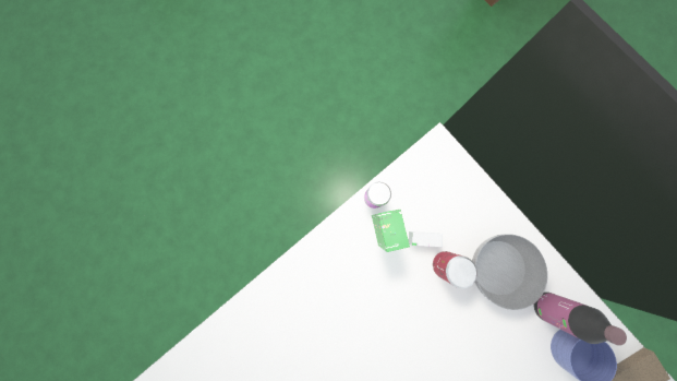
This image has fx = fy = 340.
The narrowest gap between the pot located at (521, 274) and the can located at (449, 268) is 1.5 centimeters.
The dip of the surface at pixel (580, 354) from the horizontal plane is 0 deg.
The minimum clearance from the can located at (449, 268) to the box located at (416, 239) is 1.7 centimeters.
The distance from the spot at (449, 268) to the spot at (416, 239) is 10.3 centimeters.
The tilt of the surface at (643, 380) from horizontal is 0 deg.
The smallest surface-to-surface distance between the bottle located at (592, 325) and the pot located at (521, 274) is 2.8 centimeters.
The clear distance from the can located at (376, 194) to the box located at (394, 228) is 1.4 centimeters.
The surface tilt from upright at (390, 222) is 90 deg.
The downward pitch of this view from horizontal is 85 deg.
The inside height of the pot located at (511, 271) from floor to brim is 6.2 centimeters.
